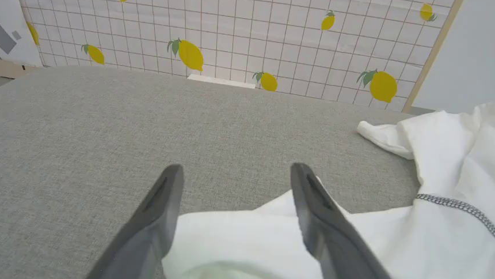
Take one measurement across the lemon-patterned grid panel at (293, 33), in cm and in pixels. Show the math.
Actual size ≈ 124.8 cm
Endpoints: (38, 33), (440, 33)
Apparent size = 440 - 38 = 402 px
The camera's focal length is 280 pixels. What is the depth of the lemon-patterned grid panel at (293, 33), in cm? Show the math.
Distance = focal length × actual size / apparent size = 280 × 124.8 / 402 = 86.9 cm
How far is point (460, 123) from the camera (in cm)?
29.2
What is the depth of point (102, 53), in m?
0.973
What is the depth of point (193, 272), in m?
0.148
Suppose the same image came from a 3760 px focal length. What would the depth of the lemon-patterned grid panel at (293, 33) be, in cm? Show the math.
Distance = focal length × actual size / apparent size = 3760 × 124.8 / 402 = 1167.3 cm
